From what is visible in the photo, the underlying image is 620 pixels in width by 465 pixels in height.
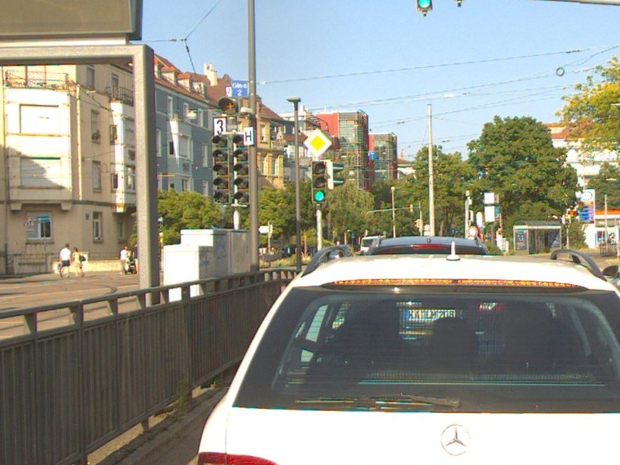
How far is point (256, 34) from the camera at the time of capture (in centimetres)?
1421

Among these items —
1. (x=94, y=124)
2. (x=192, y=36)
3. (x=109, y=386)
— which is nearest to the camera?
(x=109, y=386)

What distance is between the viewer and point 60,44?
882cm

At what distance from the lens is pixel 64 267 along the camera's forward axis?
66.7m

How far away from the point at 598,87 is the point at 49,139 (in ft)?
118

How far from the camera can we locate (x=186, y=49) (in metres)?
25.4

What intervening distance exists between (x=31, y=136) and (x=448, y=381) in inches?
2971

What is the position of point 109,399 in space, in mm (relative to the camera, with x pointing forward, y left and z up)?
(7053, 1208, -972)

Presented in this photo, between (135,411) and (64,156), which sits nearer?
(135,411)

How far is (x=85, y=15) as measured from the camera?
8.72 metres

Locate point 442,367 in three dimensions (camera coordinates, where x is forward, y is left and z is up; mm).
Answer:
(3287, -389, -379)

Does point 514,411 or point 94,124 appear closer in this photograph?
point 514,411

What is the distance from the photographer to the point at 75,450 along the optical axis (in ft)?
20.9

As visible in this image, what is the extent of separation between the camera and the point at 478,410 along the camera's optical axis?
127 inches

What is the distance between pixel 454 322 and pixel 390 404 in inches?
13.1

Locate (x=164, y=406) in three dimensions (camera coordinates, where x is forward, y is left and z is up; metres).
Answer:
(8.37, 1.05, -1.21)

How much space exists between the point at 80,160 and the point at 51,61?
71.1m

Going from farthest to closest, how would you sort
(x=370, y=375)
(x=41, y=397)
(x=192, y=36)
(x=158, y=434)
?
(x=192, y=36) → (x=158, y=434) → (x=41, y=397) → (x=370, y=375)

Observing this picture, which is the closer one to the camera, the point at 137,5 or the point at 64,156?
the point at 137,5

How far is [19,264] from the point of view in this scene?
75.3m

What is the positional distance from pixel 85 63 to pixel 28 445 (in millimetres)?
3829

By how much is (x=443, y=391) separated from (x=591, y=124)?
67629 mm

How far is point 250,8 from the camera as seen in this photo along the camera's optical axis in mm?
14013
